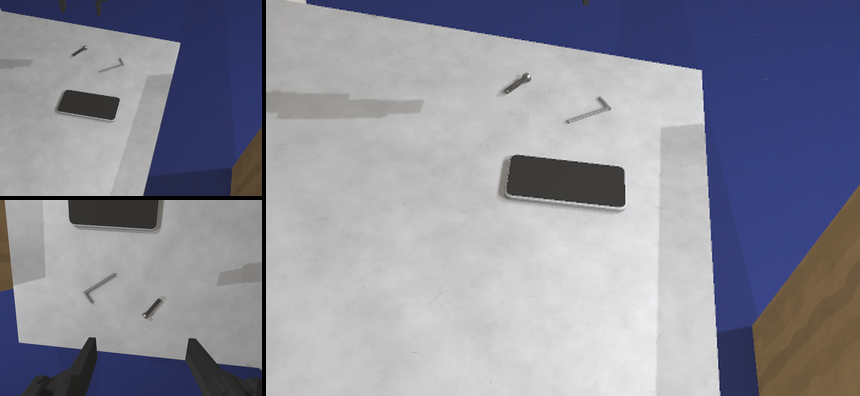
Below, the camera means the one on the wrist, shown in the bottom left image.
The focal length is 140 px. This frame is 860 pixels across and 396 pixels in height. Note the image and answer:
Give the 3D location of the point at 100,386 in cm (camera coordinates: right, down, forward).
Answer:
(-26.9, 77.9, 121.1)

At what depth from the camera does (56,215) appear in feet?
0.726

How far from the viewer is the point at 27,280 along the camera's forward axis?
249mm

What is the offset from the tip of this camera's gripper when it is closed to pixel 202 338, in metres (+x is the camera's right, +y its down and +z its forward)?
(0.138, 0.040, 0.165)

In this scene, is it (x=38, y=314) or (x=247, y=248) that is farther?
(x=38, y=314)

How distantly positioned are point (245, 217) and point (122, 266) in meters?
0.216

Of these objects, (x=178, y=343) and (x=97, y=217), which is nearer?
(x=97, y=217)

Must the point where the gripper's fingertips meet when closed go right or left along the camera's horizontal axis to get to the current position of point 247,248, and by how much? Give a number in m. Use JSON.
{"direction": "right", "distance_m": 0.192}

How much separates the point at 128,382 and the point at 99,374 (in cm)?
26.6

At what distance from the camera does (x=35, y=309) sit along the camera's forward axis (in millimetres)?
264

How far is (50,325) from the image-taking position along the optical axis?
273 mm

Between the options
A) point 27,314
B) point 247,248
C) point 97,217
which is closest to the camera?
point 97,217

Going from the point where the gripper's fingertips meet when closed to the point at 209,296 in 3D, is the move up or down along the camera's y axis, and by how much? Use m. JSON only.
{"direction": "up", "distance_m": 0.046}

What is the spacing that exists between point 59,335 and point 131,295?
0.555 feet

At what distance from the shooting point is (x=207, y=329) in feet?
0.908

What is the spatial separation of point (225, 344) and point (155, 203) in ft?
0.986

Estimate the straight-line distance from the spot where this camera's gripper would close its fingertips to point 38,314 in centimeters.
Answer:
24.0

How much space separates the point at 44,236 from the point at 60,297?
0.106 meters

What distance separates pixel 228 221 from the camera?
225 mm

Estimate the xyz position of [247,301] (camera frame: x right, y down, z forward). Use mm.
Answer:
(222, 7, 262)

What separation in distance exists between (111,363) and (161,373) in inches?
17.16

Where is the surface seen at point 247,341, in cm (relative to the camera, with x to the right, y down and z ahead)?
(24.1, 9.1, 28.5)

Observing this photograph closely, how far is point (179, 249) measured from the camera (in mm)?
236

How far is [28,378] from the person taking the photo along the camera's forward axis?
3.889ft

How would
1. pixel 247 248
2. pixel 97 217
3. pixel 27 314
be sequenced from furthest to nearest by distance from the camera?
pixel 27 314 → pixel 247 248 → pixel 97 217

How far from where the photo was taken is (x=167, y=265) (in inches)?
9.57
